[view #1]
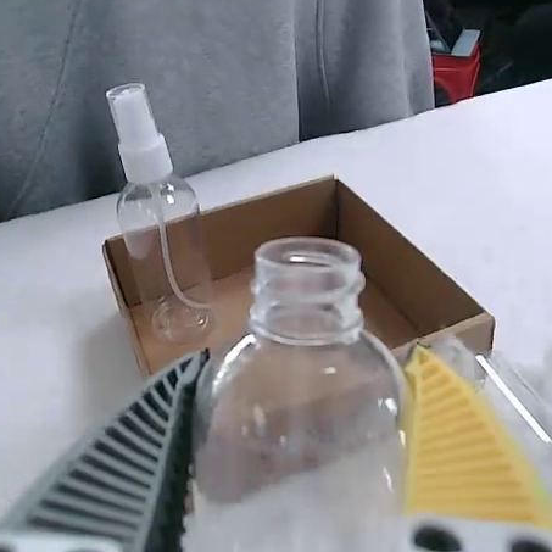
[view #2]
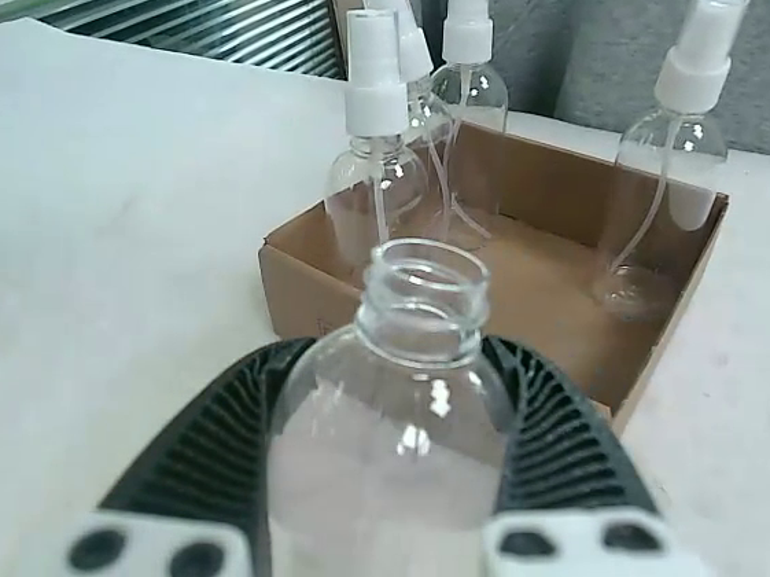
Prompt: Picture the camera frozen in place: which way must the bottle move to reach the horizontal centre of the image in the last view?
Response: left

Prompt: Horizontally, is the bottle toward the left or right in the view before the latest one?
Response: left

